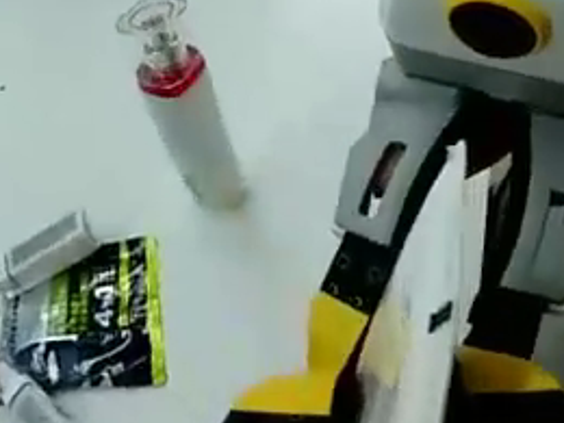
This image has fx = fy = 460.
A string stretched from the red collar at pixel (174, 74) to the green sachet at pixel (98, 309) would measure seven inches.
Point (434, 120) and point (196, 248) differ in depth, and the closer of them is point (434, 120).
As the crow flies, point (105, 92) to point (37, 259) is nine inches.
Of point (165, 161) and the green sachet at pixel (98, 309), the one farther from the camera is point (165, 161).
When point (22, 83) and the red collar at pixel (174, 74) are compared by distance to the camera, the closer is the red collar at pixel (174, 74).
Between point (37, 259) and point (400, 211), the nearer to the camera turns out to be point (400, 211).
From the lens, point (105, 92) is about nineteen inches away.
The actual distance between point (400, 211) and point (196, 248) is close to nine inches.
